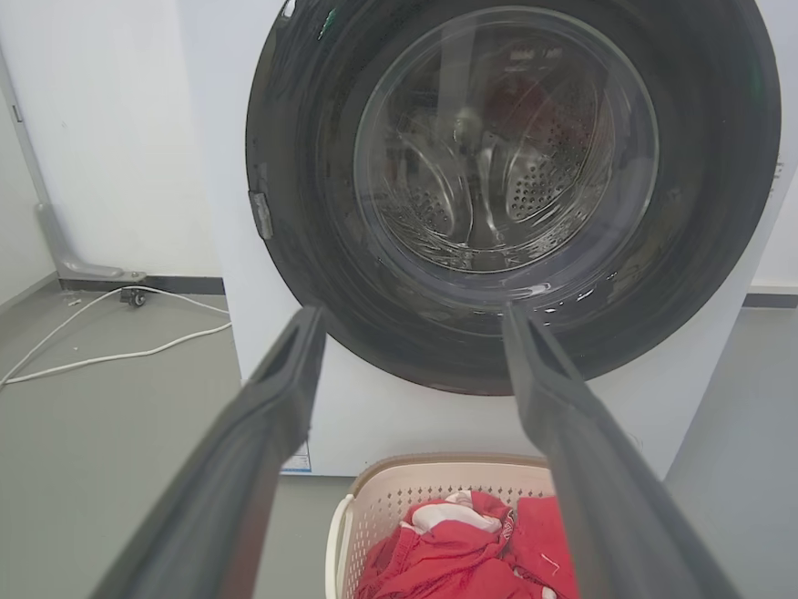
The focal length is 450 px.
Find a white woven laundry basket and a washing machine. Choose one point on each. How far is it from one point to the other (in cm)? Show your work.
White woven laundry basket: pixel (406, 480), depth ~ 55.8 cm
Washing machine: pixel (492, 133), depth ~ 47.5 cm
Offset in the image plane ~ 41.8 cm
Depth offset = 55.8 - 47.5 = 8.3 cm
Distance = sqrt(offset in the image plane**2 + depth offset**2) = sqrt(41.8**2 + 8.3**2) = 42.6 cm
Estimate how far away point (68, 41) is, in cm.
90.6
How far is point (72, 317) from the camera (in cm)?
107.2
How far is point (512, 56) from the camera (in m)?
0.42
